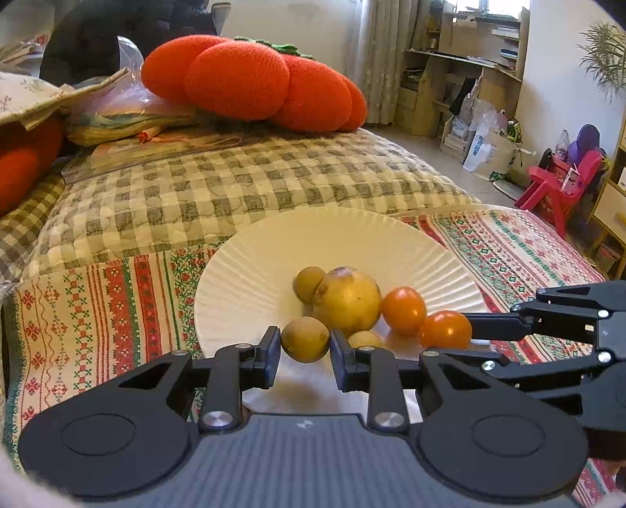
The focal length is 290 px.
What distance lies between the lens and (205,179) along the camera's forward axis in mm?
272

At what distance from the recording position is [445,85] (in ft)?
5.988

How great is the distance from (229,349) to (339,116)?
37.1 centimetres

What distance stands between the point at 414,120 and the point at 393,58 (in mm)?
535

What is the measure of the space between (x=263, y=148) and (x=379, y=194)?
0.152m

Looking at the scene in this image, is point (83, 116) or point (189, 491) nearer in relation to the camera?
point (189, 491)

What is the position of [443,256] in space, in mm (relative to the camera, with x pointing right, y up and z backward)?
(124, 10, -241)

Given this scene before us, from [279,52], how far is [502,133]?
5.207 feet

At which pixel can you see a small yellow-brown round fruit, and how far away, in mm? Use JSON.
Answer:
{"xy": [304, 339], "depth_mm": 144}

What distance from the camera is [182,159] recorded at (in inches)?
12.06

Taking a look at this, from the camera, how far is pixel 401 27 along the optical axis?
1.583 meters

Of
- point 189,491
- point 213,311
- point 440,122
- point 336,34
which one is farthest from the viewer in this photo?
point 440,122

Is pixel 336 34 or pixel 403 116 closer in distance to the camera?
pixel 336 34

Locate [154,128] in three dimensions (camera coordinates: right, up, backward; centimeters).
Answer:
(-22.8, 21.2, -36.5)

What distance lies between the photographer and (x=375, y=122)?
2.021 meters

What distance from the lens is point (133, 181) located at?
0.261 meters

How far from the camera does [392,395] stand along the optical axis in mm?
71

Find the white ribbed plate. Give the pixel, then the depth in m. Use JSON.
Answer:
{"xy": [250, 273], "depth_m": 0.227}

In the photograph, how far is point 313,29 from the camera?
159.6cm
